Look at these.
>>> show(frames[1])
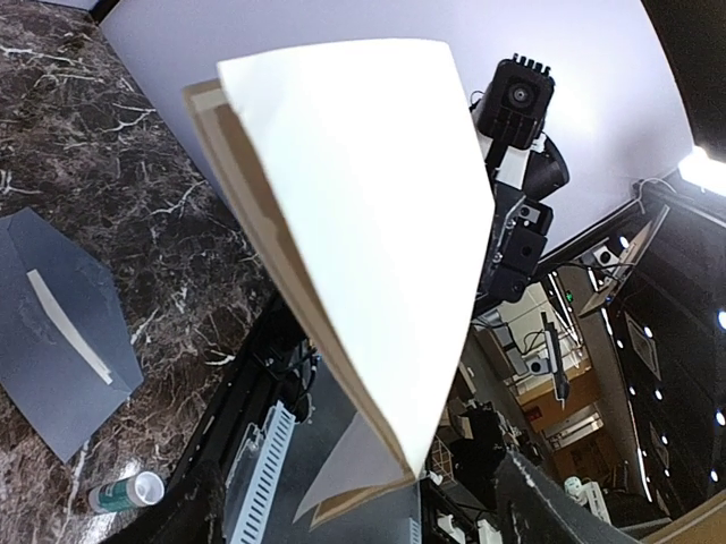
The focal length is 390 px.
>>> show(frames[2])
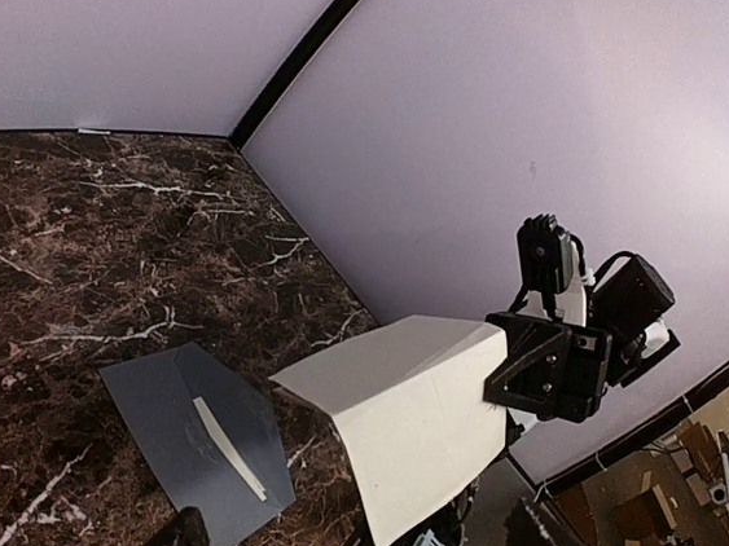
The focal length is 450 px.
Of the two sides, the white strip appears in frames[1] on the left.
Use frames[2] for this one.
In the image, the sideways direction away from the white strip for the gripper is right.
